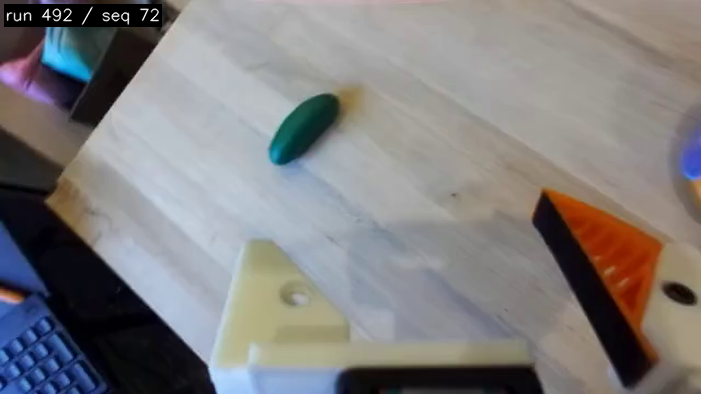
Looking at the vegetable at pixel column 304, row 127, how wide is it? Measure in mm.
I'd say 39 mm.

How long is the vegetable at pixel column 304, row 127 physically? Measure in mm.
I make the vegetable at pixel column 304, row 127 about 93 mm.

